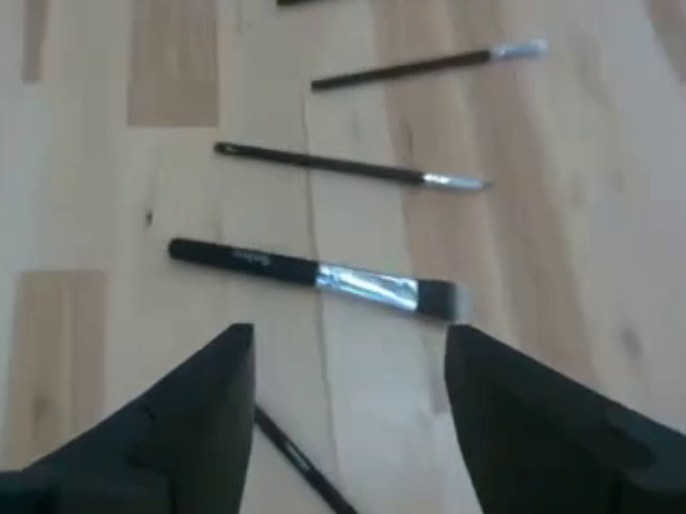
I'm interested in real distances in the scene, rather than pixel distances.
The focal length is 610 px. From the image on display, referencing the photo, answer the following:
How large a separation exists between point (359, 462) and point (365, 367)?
0.039 meters

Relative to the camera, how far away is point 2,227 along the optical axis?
255mm

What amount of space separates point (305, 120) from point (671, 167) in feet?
0.648

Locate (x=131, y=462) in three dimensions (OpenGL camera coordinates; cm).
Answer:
(-2.1, -2.0, -5.8)

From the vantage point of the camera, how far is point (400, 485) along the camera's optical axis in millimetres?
250

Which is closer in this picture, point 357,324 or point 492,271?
point 357,324

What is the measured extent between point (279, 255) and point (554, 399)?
20.2 centimetres

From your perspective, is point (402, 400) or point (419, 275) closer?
point (402, 400)

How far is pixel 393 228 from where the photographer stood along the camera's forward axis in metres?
0.291

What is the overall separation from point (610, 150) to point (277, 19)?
191 mm

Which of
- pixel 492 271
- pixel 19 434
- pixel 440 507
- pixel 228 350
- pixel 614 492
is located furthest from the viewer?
pixel 492 271

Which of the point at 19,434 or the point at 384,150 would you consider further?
the point at 384,150

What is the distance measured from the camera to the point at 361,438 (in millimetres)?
254

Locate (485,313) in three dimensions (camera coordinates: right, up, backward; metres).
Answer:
(0.064, -0.026, -0.284)

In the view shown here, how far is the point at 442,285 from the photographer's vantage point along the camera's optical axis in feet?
0.919

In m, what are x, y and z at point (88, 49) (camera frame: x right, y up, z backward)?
(-0.129, 0.106, -0.295)

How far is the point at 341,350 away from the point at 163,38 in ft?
0.606

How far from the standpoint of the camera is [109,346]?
24.7cm

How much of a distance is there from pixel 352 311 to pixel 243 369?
7.27 inches

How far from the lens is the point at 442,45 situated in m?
0.338

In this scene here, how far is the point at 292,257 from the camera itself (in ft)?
0.892

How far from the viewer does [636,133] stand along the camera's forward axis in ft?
1.115

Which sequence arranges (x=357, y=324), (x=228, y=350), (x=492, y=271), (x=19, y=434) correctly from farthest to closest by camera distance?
(x=492, y=271)
(x=357, y=324)
(x=19, y=434)
(x=228, y=350)
